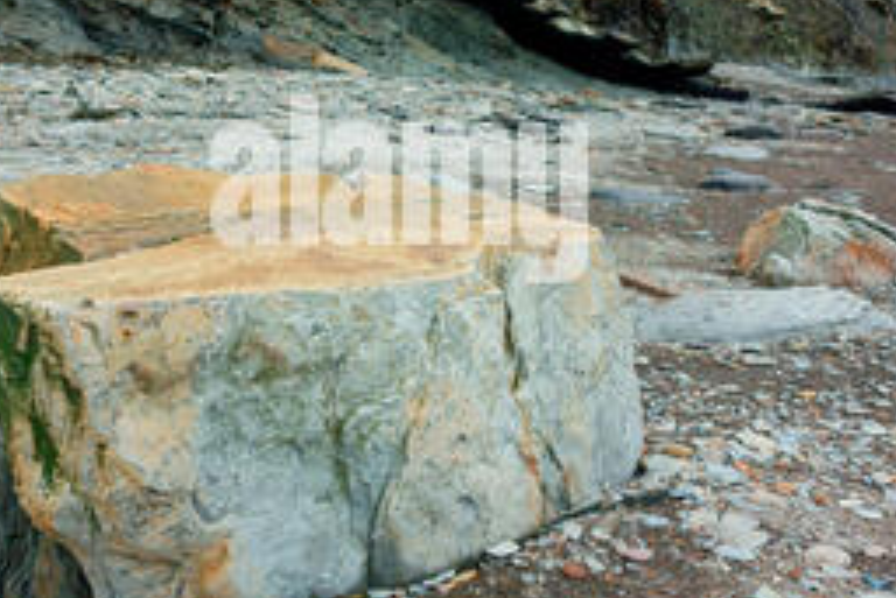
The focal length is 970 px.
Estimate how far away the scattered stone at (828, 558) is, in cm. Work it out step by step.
Opposite edges: (804, 554), (852, 559)
Physical size ≈ 10.3 cm
Size in the image = √((852 − 804)² + (559 − 554)²) = 48 px
Distance from the camera = focal length × physical size / size in the image = 970 × 10.3 / 48 = 208.1 cm
